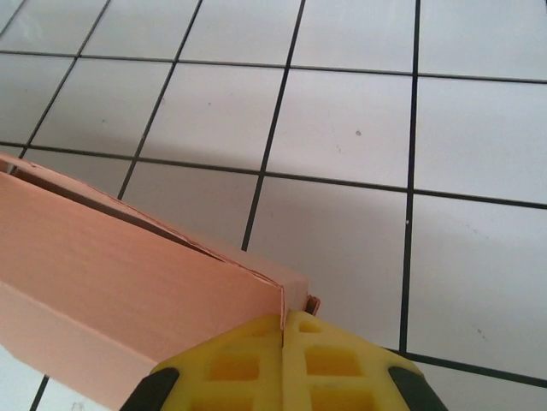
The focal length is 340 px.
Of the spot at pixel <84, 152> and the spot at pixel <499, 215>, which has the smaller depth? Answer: The spot at pixel <499, 215>
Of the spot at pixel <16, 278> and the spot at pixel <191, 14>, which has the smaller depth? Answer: The spot at pixel <16, 278>
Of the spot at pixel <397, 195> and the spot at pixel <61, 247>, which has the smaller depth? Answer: The spot at pixel <61, 247>
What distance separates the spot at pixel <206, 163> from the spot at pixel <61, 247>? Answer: ~5.7 in
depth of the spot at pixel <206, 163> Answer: ~9.7 in
